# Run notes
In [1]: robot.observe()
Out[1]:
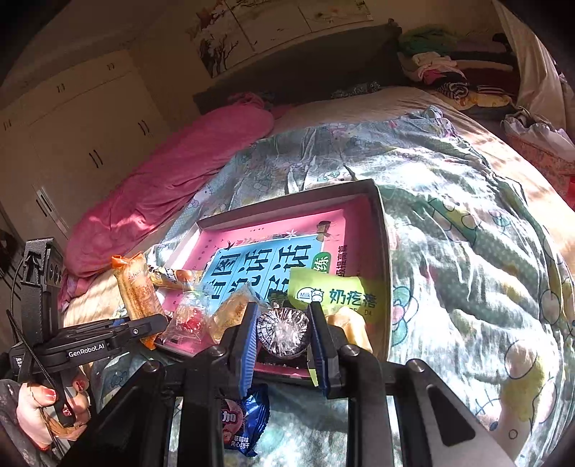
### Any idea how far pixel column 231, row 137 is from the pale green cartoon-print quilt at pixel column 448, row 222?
about 86.7 centimetres

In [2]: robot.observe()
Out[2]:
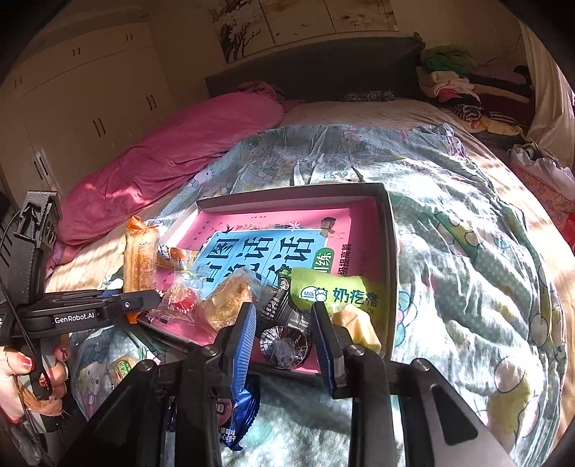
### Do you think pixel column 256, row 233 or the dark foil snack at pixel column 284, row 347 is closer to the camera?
the dark foil snack at pixel column 284, row 347

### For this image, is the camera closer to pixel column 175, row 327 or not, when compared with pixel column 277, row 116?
yes

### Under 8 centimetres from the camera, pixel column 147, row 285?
no

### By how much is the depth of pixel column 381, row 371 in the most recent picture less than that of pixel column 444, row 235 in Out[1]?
10.7 centimetres

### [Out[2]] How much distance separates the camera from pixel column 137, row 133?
about 185.6 centimetres

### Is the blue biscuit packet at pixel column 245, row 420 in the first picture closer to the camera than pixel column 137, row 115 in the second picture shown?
yes

